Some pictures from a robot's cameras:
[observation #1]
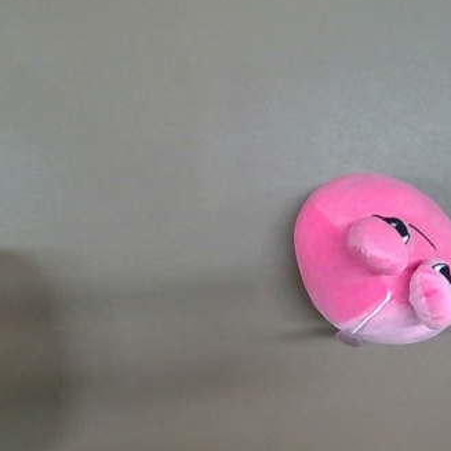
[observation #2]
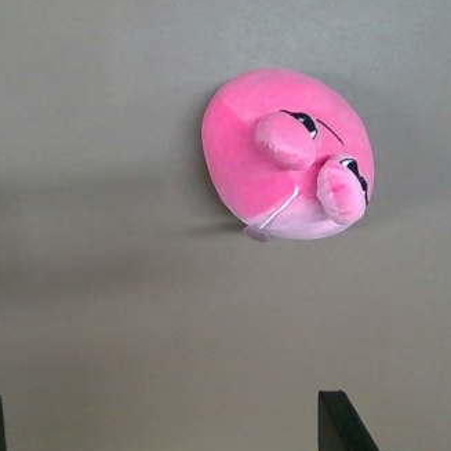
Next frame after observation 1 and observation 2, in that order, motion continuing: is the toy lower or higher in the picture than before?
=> higher
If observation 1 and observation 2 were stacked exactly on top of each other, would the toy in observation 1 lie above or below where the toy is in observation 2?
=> below
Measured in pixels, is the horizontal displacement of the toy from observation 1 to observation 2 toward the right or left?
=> left
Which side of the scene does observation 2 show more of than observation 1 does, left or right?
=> right
